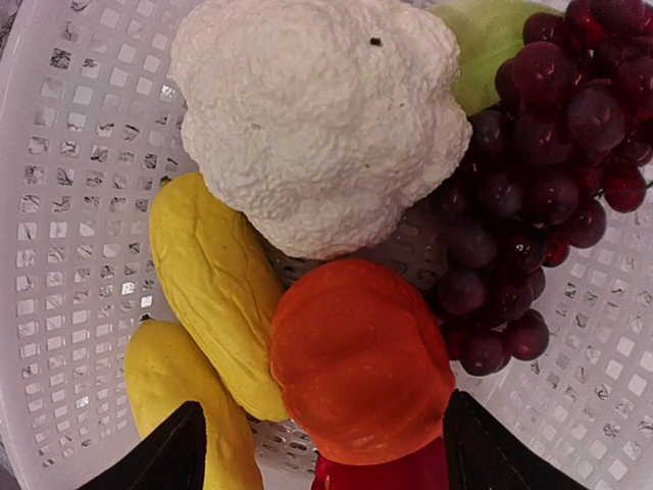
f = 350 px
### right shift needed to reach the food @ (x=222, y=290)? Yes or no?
No

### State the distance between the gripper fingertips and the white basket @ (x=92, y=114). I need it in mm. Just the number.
132

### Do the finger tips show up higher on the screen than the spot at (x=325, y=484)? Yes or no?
Yes

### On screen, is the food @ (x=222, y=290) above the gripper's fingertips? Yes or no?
Yes

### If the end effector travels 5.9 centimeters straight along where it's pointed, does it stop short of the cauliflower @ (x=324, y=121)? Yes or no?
No

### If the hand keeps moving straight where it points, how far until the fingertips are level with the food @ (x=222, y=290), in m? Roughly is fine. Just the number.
0.05

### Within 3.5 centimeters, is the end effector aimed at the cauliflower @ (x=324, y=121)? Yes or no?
No

